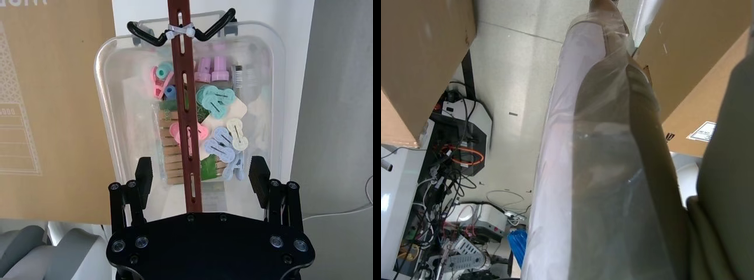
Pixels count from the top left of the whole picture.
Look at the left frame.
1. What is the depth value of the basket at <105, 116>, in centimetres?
25.9 cm
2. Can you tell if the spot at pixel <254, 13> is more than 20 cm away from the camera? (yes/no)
yes
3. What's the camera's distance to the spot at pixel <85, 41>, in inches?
16.2 in
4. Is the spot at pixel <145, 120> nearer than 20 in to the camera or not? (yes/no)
yes
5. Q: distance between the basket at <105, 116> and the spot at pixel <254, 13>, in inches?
10.2 in
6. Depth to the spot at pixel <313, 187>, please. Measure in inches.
41.0 in
